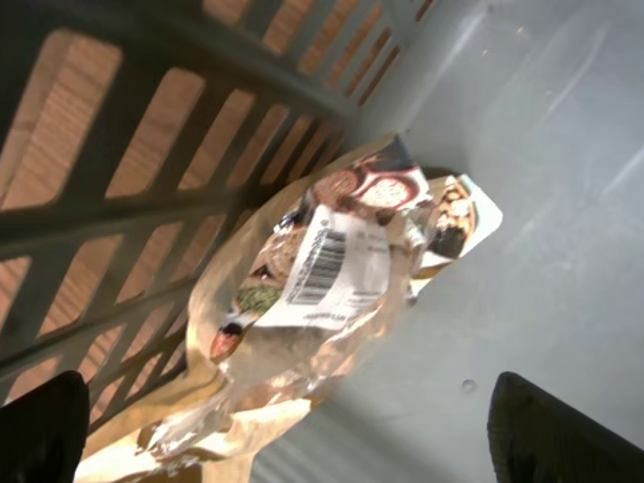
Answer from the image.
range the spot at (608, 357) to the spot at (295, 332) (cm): 15.5
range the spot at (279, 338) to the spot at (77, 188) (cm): 8.9
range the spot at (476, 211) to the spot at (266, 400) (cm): 12.4
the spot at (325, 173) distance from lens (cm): 12.1
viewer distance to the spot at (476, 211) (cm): 20.5
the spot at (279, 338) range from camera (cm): 14.4
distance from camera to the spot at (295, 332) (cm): 14.5
